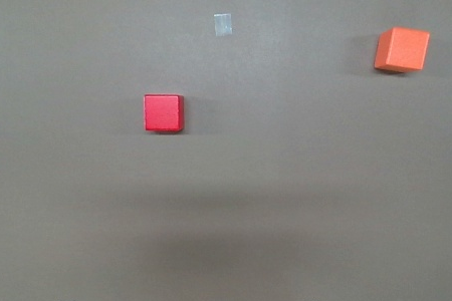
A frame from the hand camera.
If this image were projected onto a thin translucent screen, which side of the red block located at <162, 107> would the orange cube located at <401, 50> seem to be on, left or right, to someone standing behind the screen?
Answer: Left.
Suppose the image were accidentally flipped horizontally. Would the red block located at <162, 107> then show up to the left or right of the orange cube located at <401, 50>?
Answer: Right.
